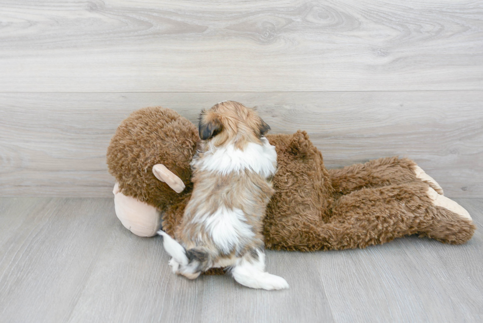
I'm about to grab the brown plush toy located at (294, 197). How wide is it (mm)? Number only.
196
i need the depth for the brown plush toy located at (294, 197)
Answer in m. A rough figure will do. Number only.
0.77
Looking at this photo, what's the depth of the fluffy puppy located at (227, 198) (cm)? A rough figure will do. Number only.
68
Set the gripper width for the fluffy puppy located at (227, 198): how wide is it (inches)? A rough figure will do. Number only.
5
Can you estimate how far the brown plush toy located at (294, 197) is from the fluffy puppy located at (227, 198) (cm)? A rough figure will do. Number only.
15
